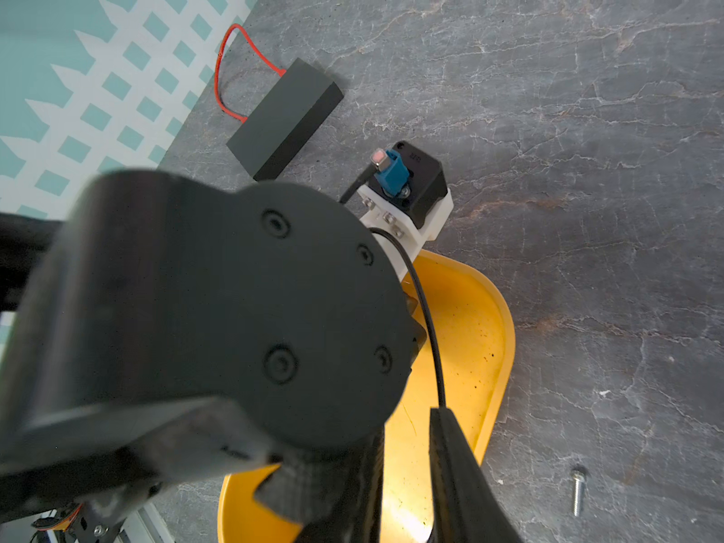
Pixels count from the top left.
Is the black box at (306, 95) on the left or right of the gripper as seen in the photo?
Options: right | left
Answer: left
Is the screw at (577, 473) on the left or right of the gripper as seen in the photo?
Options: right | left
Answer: right
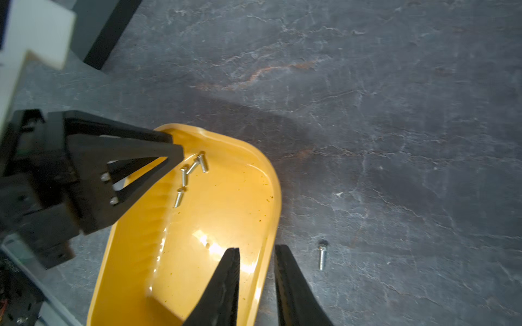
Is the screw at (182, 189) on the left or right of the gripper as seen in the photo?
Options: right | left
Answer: left
